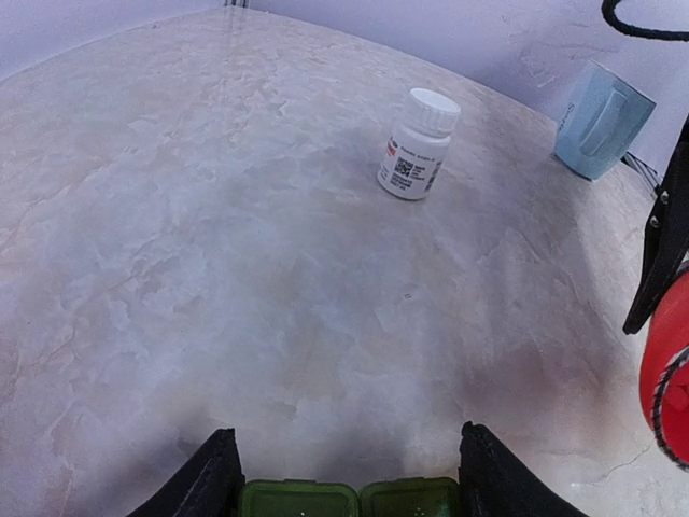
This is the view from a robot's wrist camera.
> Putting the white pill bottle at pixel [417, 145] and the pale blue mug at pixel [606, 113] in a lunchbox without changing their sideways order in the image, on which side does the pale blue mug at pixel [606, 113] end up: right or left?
Right
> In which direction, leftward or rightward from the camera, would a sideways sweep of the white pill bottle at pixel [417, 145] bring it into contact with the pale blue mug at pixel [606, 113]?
Rightward
